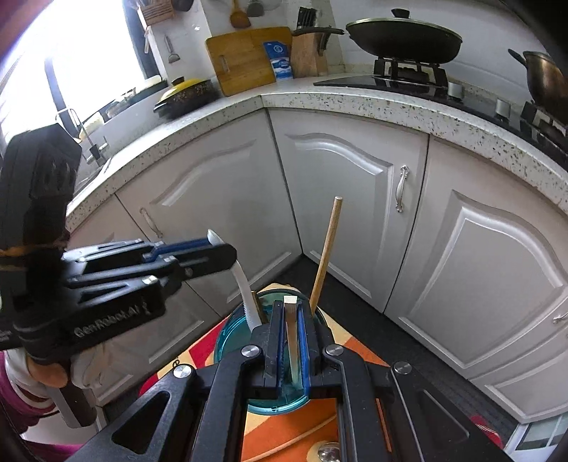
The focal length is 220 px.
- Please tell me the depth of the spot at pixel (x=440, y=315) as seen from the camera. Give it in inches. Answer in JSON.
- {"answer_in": 18.4}
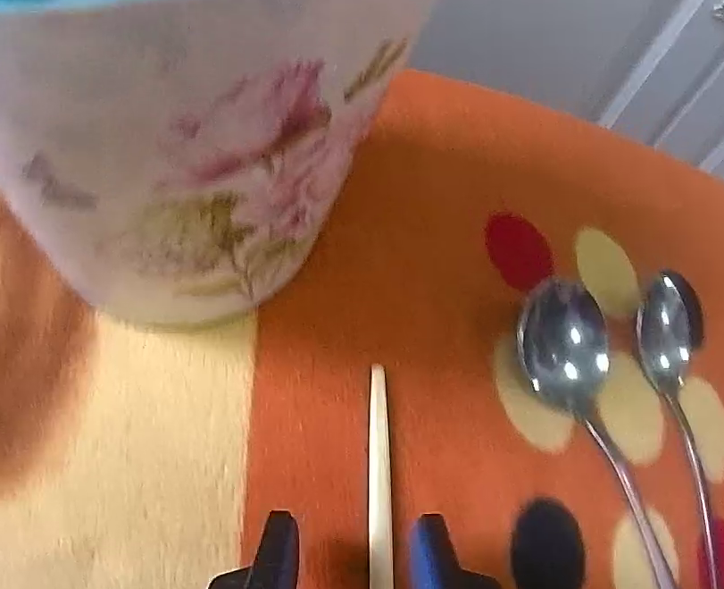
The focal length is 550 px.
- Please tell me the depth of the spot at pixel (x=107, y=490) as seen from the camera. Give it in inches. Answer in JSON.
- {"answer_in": 5.0}
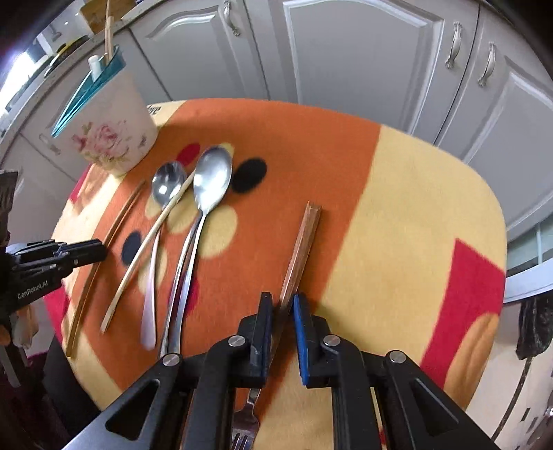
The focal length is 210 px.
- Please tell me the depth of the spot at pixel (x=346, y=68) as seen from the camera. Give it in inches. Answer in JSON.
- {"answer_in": 12.2}
